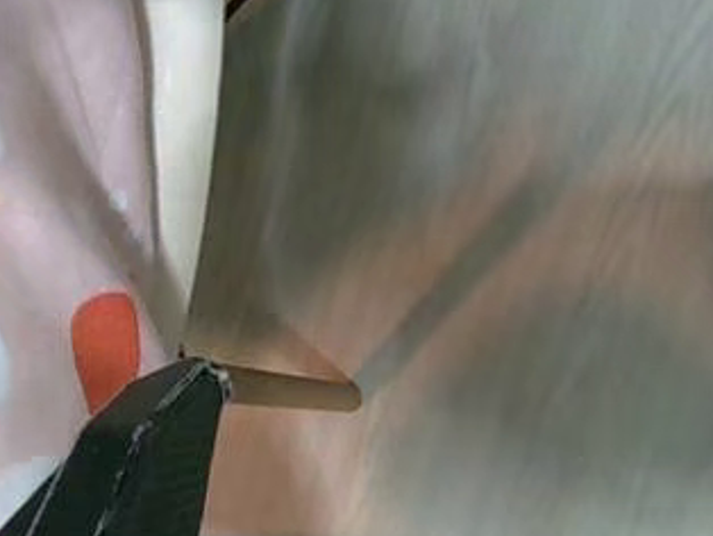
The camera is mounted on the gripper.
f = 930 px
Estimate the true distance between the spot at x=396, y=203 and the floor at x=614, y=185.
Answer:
About 15.5 cm
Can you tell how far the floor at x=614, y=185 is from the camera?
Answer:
About 60.1 cm
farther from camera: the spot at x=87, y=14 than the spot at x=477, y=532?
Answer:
No
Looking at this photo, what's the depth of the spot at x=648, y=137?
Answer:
About 59.6 cm
